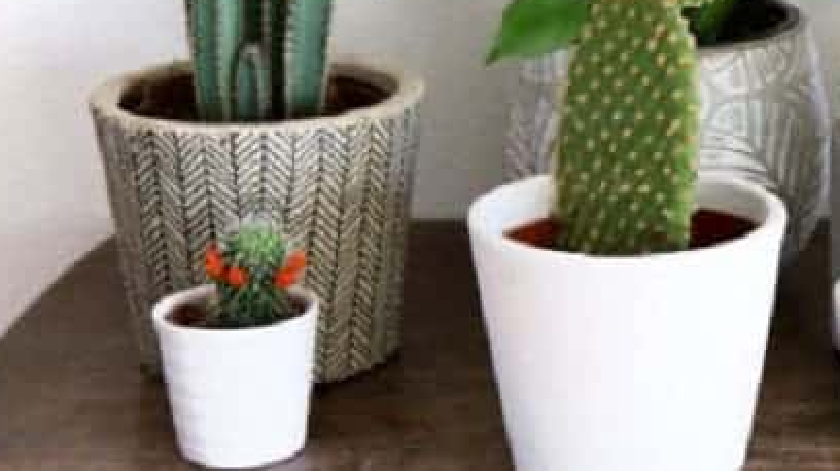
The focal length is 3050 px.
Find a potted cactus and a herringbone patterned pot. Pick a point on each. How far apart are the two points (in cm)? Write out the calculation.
Potted cactus: at (260, 81), depth ≈ 147.5 cm
Herringbone patterned pot: at (278, 186), depth ≈ 145.9 cm
Offset across the image ≈ 5.1 cm
Depth offset = 147.5 − 145.9 = 1.6 cm
Total distance = √(offset across the image² + depth offset²) = √(5.1² + 1.6²) = 5.3 cm
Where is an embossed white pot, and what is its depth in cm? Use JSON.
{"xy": [736, 116], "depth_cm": 153.1}
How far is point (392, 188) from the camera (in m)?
1.505
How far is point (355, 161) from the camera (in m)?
1.478
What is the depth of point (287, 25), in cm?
147.3
